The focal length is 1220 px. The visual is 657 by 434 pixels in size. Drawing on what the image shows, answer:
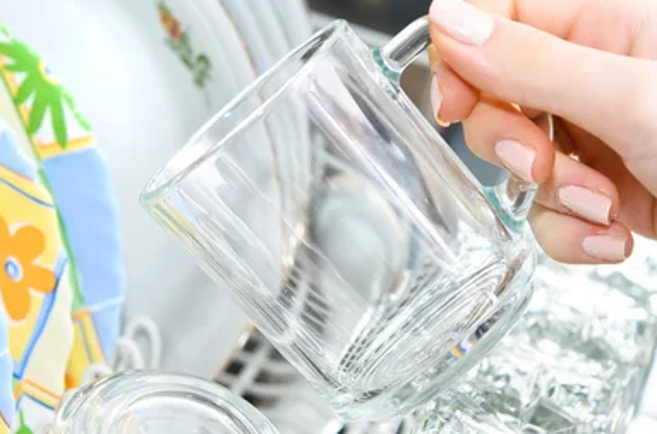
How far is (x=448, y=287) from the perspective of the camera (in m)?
0.48

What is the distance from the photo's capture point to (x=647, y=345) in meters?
0.66

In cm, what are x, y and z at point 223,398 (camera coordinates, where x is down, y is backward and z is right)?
(7, -49, -4)

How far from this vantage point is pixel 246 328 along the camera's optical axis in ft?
2.54

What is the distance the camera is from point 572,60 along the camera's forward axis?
1.73ft

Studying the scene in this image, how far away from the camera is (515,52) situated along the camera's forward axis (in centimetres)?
54

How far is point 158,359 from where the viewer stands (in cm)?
76

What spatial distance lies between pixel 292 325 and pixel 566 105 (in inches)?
6.3

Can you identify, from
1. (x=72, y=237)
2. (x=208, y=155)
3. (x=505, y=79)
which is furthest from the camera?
(x=72, y=237)

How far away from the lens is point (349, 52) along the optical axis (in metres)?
0.46

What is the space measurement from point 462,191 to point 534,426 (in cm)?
15

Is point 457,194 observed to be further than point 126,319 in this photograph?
No

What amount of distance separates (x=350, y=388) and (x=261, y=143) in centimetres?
10

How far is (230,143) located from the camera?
1.49 ft

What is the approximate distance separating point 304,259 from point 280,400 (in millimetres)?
319

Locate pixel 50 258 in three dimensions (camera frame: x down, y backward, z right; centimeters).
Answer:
(2, -64, -14)

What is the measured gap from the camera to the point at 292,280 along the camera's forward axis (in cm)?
47

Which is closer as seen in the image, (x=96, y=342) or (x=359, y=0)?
(x=96, y=342)

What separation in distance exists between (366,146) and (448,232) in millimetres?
47

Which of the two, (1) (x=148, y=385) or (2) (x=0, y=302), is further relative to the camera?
(2) (x=0, y=302)

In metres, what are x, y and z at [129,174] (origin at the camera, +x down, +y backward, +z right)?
(-0.03, -0.81, -0.13)

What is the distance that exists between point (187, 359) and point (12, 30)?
240 mm

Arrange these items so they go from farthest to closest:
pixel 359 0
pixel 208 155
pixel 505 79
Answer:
pixel 359 0 → pixel 505 79 → pixel 208 155
